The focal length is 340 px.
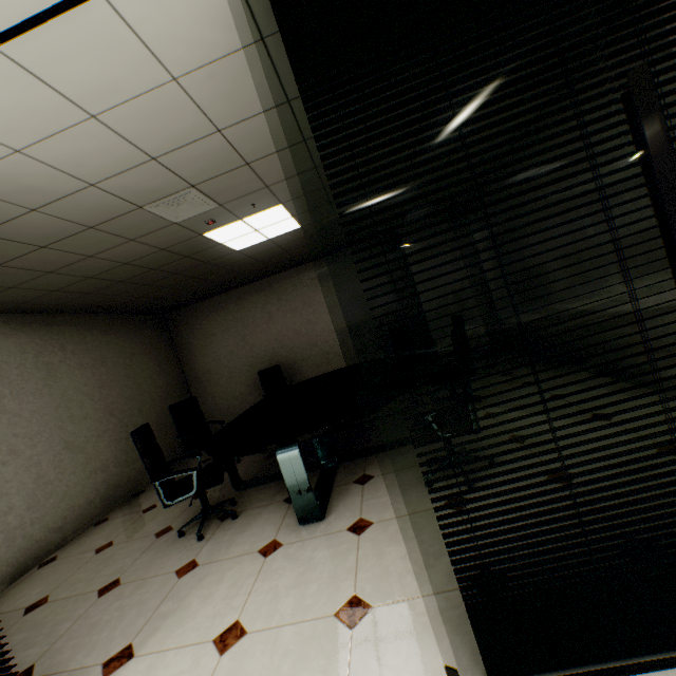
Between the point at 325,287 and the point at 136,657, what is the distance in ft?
19.7

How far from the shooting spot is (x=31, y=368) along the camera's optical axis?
4.46 metres

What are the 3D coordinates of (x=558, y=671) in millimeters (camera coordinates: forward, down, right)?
(1289, 1271, 840)

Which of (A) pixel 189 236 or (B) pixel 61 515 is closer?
(A) pixel 189 236

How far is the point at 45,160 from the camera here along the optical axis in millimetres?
2025

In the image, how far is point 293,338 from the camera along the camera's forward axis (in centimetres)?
733

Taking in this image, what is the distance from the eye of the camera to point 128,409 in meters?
5.81

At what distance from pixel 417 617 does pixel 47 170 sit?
10.9ft

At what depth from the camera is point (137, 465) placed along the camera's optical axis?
18.5 feet

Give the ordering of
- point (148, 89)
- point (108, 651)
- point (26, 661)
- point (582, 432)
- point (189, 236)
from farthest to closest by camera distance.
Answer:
point (189, 236), point (26, 661), point (108, 651), point (148, 89), point (582, 432)

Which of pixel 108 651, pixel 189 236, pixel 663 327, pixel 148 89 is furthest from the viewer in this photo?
pixel 189 236

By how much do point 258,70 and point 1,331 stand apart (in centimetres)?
469

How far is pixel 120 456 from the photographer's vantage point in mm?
5371

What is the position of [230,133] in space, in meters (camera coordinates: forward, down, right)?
(2.33, -1.41, -0.74)

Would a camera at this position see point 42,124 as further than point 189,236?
No

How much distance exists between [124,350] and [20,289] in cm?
250

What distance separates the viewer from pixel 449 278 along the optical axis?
6.48 m

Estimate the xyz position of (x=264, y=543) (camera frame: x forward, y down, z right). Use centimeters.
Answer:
(279, 170, -61)

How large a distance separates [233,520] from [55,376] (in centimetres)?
348

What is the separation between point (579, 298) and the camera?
394cm

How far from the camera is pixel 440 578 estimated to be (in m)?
1.88

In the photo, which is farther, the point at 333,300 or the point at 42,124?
the point at 333,300

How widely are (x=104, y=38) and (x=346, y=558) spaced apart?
3099mm
